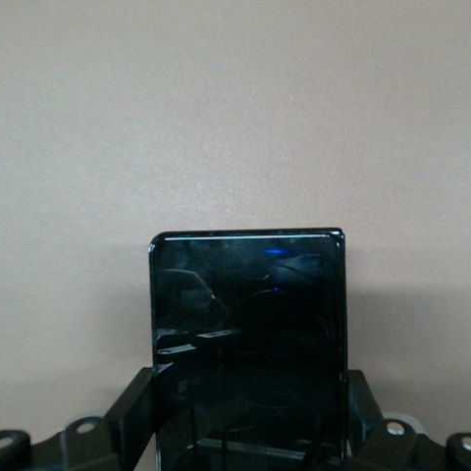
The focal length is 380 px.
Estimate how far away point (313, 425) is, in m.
0.132
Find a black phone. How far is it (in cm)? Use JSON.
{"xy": [249, 309], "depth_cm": 13.3}
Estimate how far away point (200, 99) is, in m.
0.178
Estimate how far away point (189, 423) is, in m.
0.135
